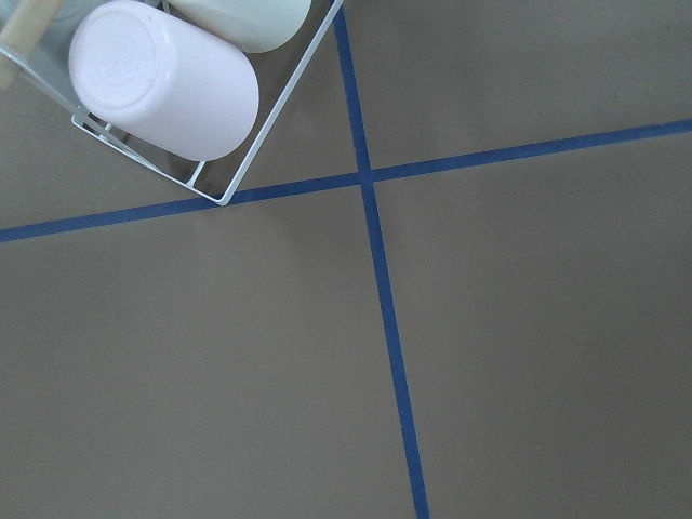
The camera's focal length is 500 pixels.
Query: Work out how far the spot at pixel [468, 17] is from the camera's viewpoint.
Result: 15.7 inches
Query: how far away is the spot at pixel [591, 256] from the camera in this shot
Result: 15.0 inches
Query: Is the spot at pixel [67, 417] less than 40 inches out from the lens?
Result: Yep
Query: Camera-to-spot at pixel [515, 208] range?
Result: 15.2 inches
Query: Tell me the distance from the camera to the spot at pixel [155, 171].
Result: 15.4 inches
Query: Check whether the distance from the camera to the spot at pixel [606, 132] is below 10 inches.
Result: Nope
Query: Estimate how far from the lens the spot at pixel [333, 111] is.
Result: 15.5 inches
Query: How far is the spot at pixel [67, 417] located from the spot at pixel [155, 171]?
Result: 7.8 inches
